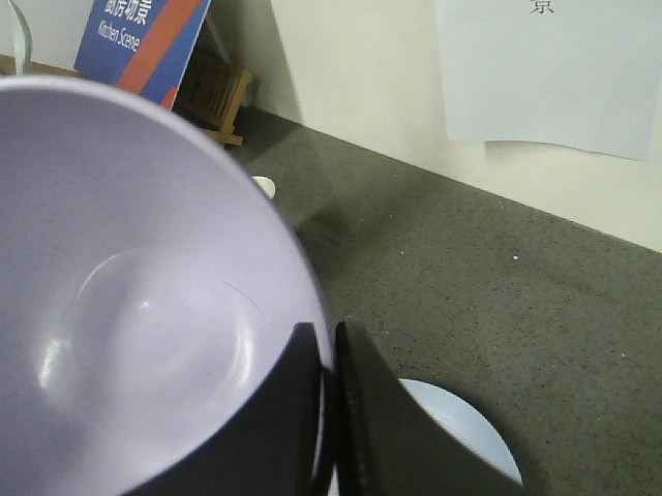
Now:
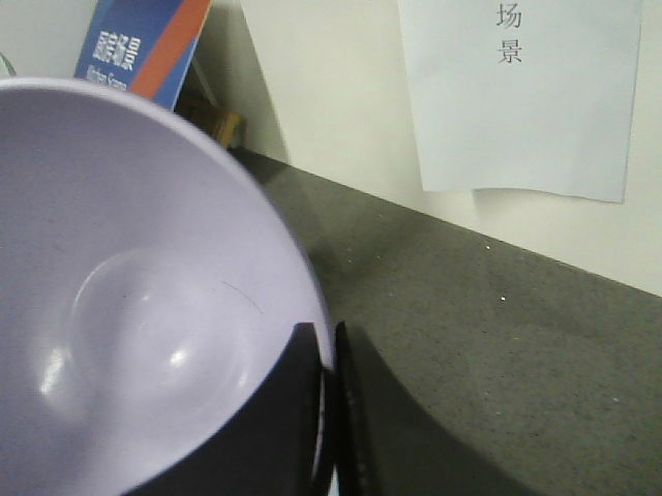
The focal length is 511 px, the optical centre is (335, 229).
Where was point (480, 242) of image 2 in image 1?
[494, 202]
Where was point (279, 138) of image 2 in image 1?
[293, 98]
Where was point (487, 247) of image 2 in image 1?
[501, 207]
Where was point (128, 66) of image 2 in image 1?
[141, 20]
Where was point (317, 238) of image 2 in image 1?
[328, 196]
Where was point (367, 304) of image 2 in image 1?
[379, 261]
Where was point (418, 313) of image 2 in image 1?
[429, 271]
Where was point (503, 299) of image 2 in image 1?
[515, 258]
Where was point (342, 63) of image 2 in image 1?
[359, 17]
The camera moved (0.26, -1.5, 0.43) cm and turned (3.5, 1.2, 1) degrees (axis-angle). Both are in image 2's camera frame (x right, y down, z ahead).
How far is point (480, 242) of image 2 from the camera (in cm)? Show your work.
Match in image 1: (494, 202)
Lens distortion: small
With the camera's turn undone = (494, 202) rotated by (-3.5, -1.2, -1) degrees = (482, 231)
Disparity in y = 231 - 242 = -11 px
Pixels from centre = 231 - 229 = 2 px
Depth = (focal length × move down - pixels from centre × move ahead) / disparity = (511 × (-1.5) - 2 × 0.43) / (-11) = (-766.5 - 0.86) / (-11) = -767.36 / (-11) = 69.8 cm
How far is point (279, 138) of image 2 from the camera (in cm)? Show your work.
Match in image 1: (293, 98)
Lens distortion: small
With the camera's turn undone = (293, 98) rotated by (-3.5, -1.2, -1) degrees = (281, 131)
Disparity in y = 131 - 138 = -7 px, too small to triangulate
Depth ≈ 96.5 cm
